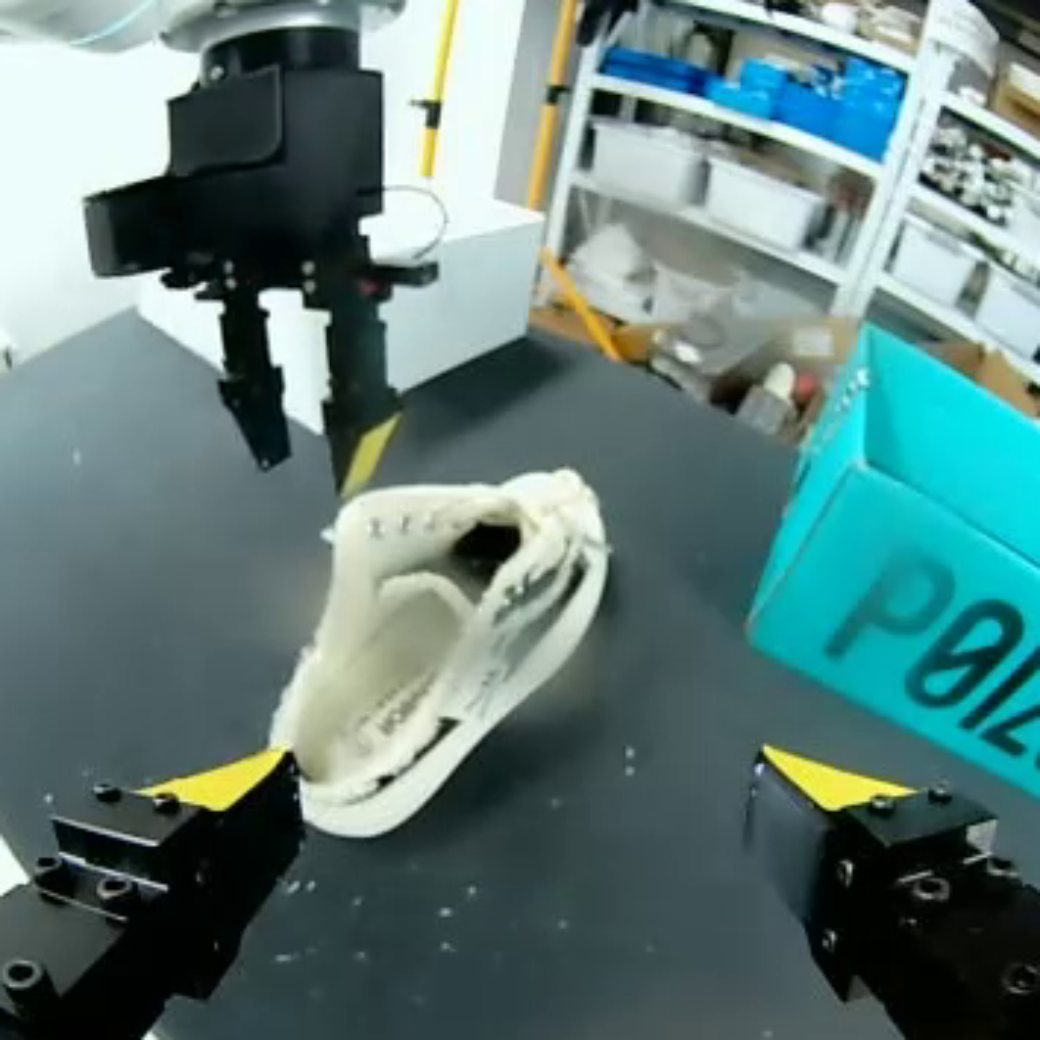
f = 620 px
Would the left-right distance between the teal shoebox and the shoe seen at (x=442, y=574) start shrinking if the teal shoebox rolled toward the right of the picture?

no

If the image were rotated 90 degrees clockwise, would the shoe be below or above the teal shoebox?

above

